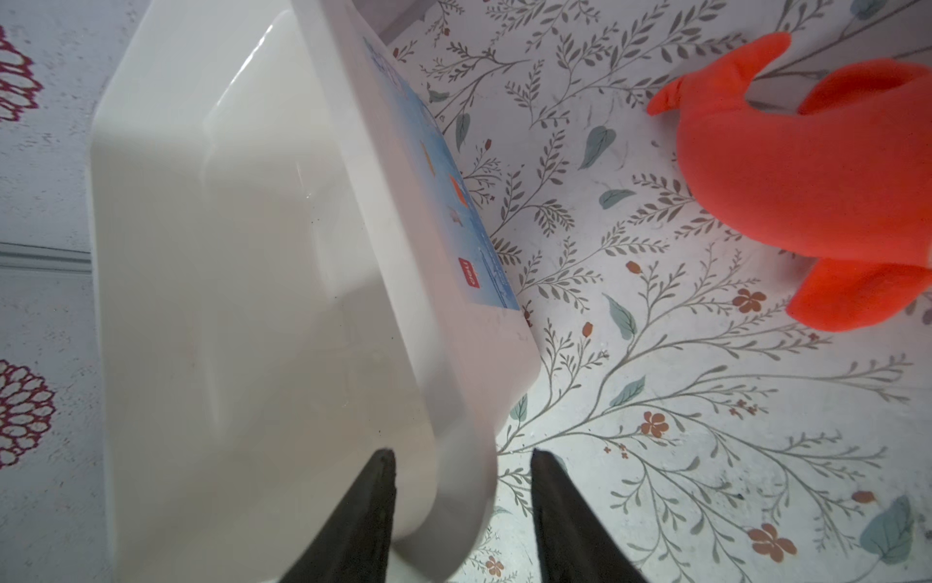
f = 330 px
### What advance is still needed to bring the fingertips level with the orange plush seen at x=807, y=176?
Roughly 8.1 cm.

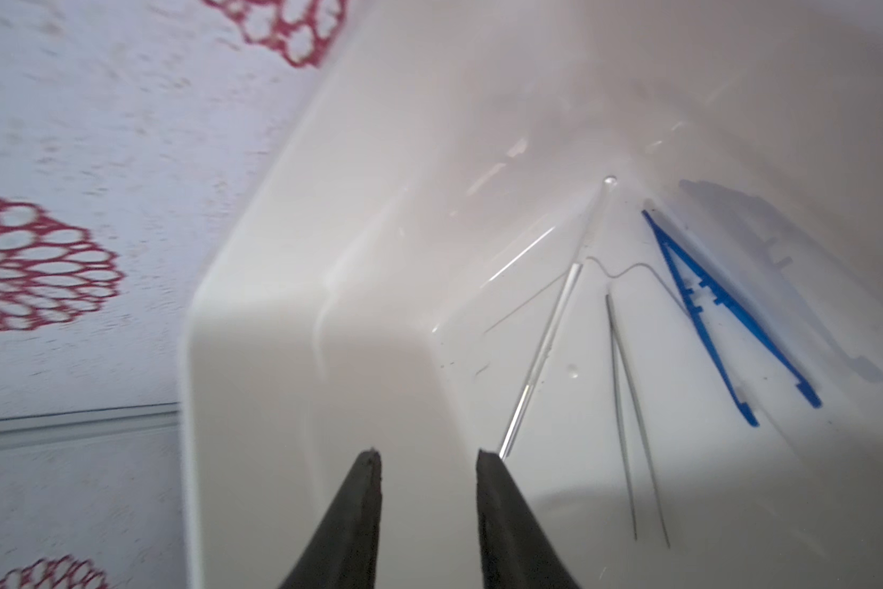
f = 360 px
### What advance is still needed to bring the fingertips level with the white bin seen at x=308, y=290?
Roughly 11.9 cm.

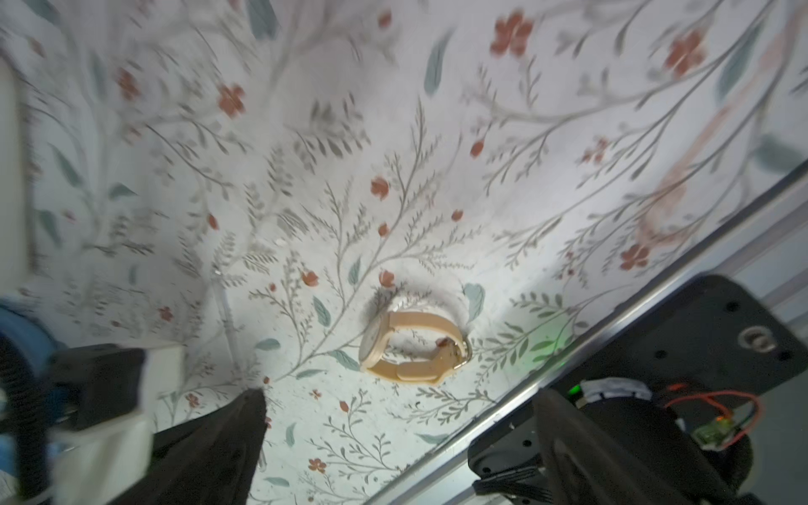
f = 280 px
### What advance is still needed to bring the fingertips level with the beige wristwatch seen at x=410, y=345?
Roughly 9.0 cm.

